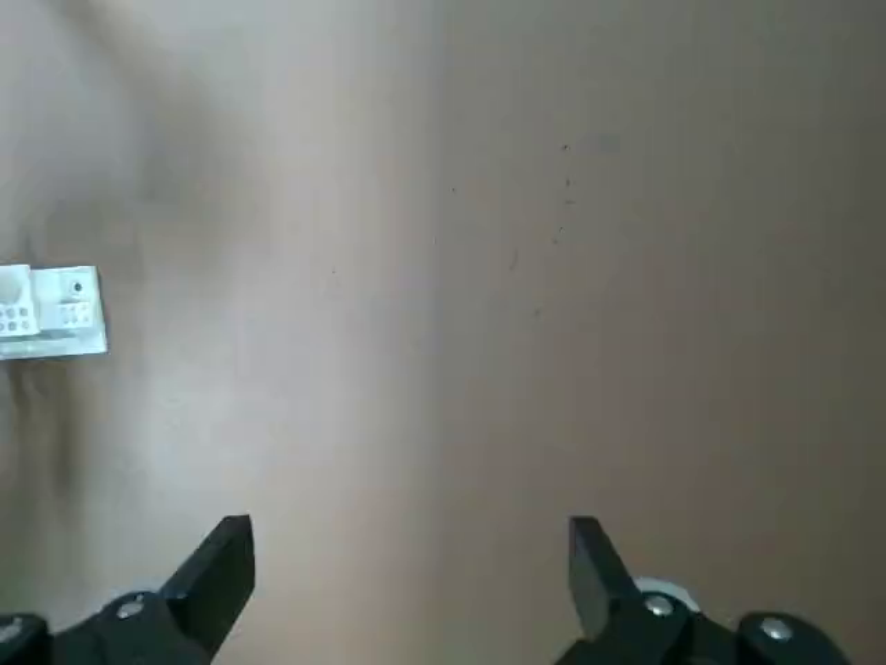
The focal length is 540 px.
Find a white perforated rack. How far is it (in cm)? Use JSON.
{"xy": [50, 308], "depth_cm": 60.9}
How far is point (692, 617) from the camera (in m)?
0.096
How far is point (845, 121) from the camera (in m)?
0.541
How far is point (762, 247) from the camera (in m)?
0.560
